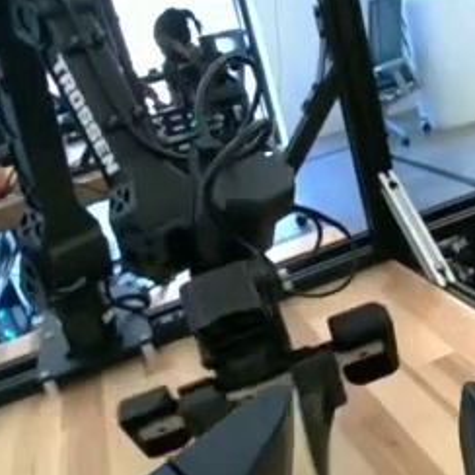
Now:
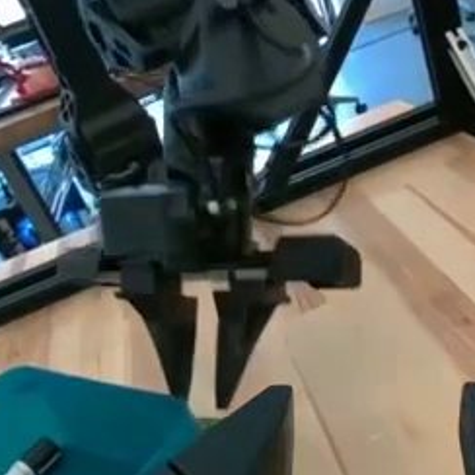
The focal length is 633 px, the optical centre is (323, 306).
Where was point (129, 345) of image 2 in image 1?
[66, 459]
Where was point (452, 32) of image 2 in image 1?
[384, 173]
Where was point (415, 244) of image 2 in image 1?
hidden
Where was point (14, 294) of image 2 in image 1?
out of view
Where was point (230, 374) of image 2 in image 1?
out of view
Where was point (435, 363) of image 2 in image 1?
out of view
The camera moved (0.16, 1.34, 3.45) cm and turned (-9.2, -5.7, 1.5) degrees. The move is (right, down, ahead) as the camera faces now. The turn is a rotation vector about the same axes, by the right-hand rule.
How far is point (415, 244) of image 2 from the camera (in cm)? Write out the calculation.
In image 1: hidden, so can't triangulate
Depth by eye ≈ 53.7 cm
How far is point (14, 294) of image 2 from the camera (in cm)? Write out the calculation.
In image 1: out of view, so can't triangulate
Depth by eye ≈ 66.8 cm
